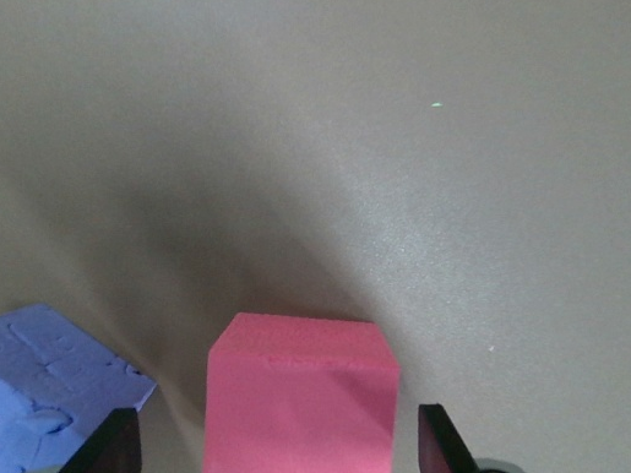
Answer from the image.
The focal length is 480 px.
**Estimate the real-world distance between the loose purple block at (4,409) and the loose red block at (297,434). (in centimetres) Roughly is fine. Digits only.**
9

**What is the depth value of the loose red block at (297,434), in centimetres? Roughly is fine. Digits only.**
15

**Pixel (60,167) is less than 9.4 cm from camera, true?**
Nope.

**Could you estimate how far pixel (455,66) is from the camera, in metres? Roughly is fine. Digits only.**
0.20

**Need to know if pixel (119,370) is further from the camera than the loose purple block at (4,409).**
Yep.

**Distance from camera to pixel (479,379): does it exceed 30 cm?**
Nope.

